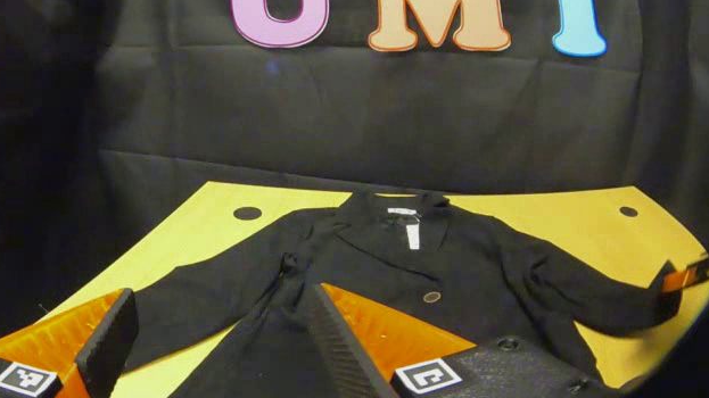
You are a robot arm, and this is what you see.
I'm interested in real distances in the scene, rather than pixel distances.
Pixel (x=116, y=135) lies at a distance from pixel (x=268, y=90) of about 0.462 meters.
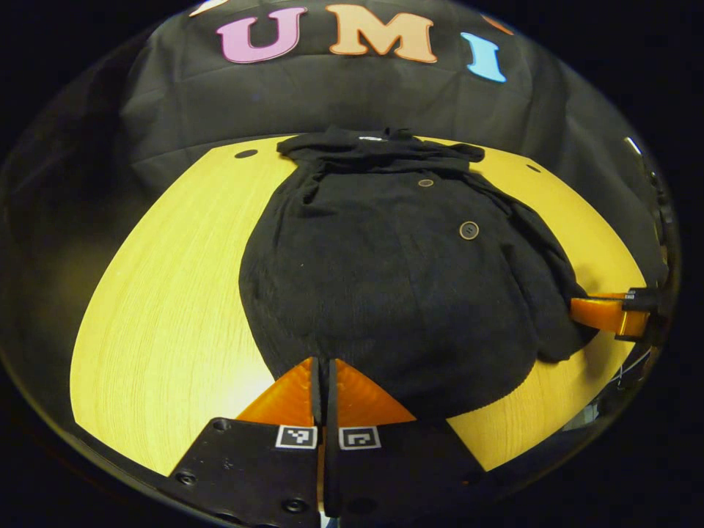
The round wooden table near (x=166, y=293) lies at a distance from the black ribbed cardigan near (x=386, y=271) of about 0.205 meters.
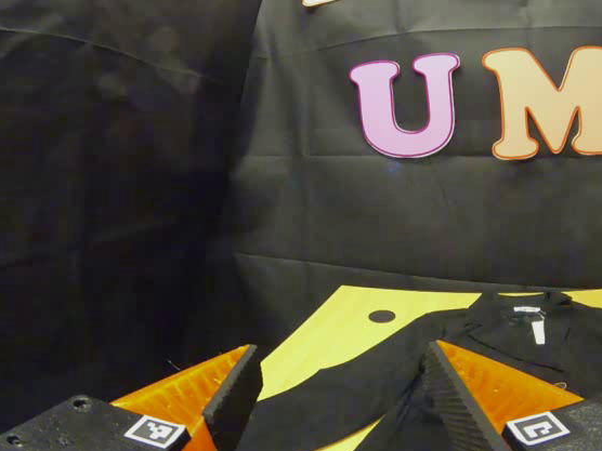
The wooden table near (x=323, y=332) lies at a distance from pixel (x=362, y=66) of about 0.791 meters.
